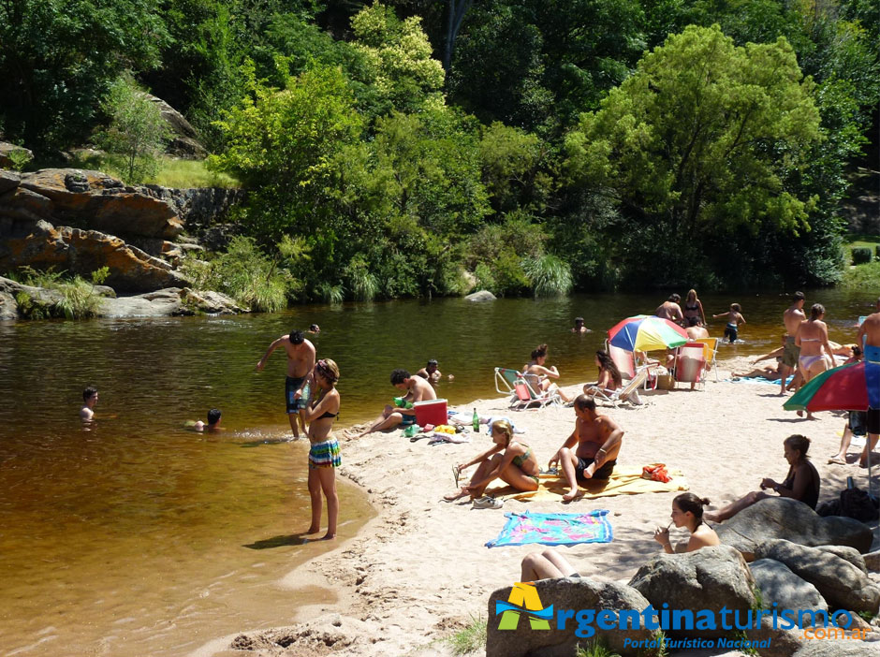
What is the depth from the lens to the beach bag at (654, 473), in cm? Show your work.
Opposite edges: (642, 471), (671, 478)
Real span across the line of sight ~ 34.1 cm
Span in the image = sqrt((671 - 642)**2 + (478 - 471)**2) = 30 px
Focal length ~ 820 px
Distance from the camera = focal length * real span / span in the image = 820 * 34.1 / 30 = 932.1 cm
